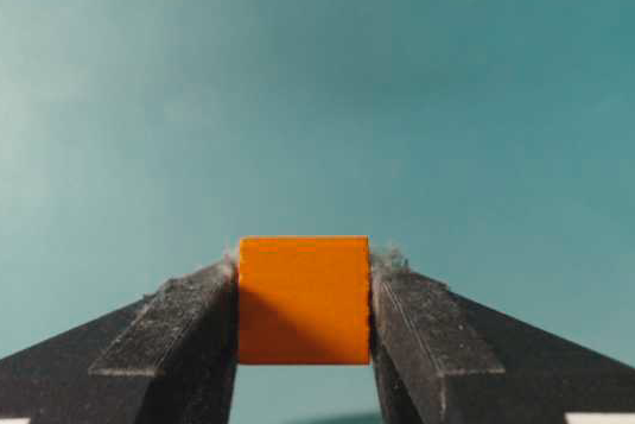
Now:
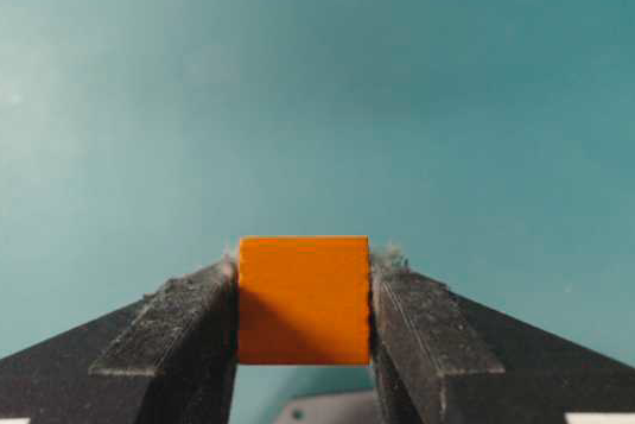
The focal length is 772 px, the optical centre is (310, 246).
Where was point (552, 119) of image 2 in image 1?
[551, 167]
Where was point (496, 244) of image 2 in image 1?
[493, 300]
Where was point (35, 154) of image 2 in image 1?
[2, 205]
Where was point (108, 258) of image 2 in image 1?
[82, 316]
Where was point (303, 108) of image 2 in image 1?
[287, 155]
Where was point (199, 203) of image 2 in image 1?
[179, 257]
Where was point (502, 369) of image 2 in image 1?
on the gripper
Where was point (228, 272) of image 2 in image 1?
on the gripper
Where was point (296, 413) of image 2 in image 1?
out of view
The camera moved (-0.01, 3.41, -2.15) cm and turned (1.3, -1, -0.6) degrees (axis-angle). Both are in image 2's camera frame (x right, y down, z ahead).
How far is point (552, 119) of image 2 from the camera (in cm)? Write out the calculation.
In image 1: (551, 167)
Lens distortion: small
Corrected for the turn = (551, 167) rotated by (-1.3, 1, 0.6) degrees = (566, 187)
Shift in y = 187 - 119 = 68 px
Pixels from centre = 187 - 246 = -59 px
Depth = (focal length * move down - pixels from centre * move ahead) / shift = (772 * 3.41 - (-59) * (-2.15)) / 68 = (2632.52 - 126.85) / 68 = 2505.67 / 68 = 36.8 cm
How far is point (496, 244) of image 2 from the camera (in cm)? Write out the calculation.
In image 1: (493, 300)
Lens distortion: small
Corrected for the turn = (493, 300) rotated by (-1.3, 1, 0.6) degrees = (507, 320)
Shift in y = 320 - 244 = 76 px
Pixels from centre = 320 - 246 = 74 px
Depth = (focal length * move down - pixels from centre * move ahead) / shift = (772 * 3.41 - 74 * (-2.15)) / 76 = (2632.52 - (-159.1)) / 76 = 2791.62 / 76 = 36.7 cm
